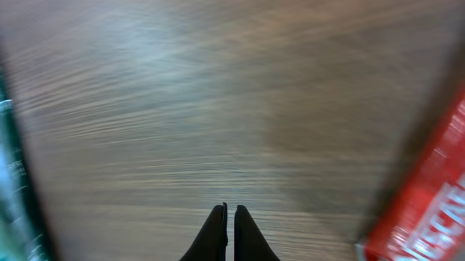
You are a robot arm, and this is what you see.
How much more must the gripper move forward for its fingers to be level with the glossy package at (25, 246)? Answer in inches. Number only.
2.6
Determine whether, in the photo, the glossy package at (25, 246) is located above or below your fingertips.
below
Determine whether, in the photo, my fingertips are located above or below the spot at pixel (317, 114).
below
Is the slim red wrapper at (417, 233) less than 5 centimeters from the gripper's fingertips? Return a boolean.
false
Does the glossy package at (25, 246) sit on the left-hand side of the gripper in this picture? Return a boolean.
true
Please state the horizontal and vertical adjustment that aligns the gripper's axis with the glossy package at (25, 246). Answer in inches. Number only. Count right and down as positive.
(-6.9, 4.0)
